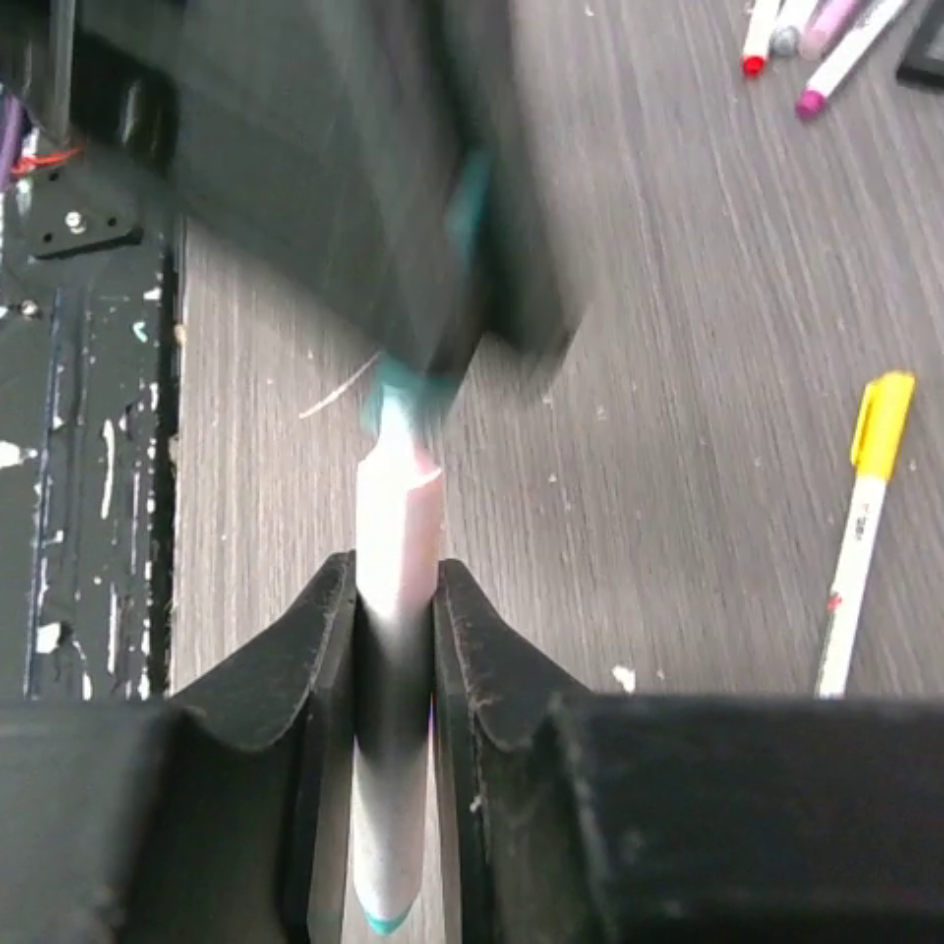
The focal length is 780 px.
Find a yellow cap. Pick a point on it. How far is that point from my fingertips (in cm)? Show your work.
Where the fingertips would meet: pixel (395, 573), depth ≈ 14.9 cm
Yellow cap: pixel (885, 398), depth ≈ 28.1 cm
Forward = object depth − fingertip depth = 28.1 − 14.9 = 13.2 cm
Right of the fingertips ≈ 17.8 cm
Down from the fingertips ≈ -4.8 cm
Straight-line distance = √(forward² + right² + down²) = √(13.2² + 17.8² + (-4.8)²) = 22.7 cm
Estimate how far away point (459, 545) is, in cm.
31.9
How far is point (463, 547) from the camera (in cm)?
31.8
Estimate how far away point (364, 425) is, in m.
0.344
